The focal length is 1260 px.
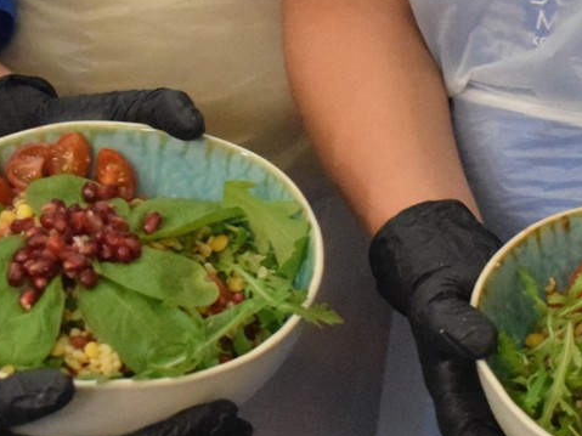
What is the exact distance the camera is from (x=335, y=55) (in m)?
0.97

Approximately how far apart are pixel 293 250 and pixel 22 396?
200 mm

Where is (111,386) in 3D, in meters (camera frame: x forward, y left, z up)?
(0.72, 0.10, -0.10)

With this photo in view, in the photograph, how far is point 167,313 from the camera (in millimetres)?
776

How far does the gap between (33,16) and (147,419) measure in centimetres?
47

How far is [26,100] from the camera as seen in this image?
0.99 m

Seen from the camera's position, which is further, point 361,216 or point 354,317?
point 354,317

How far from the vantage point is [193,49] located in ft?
3.58

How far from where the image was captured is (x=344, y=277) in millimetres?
1184

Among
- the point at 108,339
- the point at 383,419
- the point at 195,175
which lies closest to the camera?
the point at 108,339

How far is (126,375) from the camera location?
2.50 ft

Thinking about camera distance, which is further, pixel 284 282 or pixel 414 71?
pixel 414 71

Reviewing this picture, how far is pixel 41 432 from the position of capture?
0.77m

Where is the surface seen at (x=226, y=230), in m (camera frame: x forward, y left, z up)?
(0.86, 0.04, -0.01)

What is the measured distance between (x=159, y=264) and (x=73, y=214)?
0.06m

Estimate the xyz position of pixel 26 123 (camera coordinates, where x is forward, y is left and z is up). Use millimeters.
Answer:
(984, 200, 72)

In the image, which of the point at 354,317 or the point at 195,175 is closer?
the point at 195,175

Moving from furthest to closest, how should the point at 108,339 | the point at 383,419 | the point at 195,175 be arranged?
the point at 383,419 → the point at 195,175 → the point at 108,339

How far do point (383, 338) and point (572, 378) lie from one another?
0.52m

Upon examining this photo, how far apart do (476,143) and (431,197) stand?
0.08 metres

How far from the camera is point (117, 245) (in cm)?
79

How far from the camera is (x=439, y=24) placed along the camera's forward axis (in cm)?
95

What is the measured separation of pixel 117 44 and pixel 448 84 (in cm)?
30
